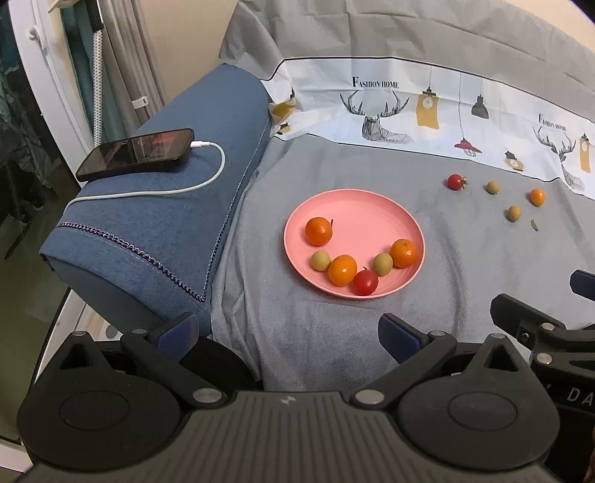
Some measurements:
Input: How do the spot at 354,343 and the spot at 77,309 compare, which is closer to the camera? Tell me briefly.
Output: That would be the spot at 354,343.
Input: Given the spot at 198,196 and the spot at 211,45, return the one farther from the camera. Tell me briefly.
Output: The spot at 211,45 is more distant.
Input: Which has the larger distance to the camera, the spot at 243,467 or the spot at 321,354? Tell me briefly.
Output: I think the spot at 321,354.
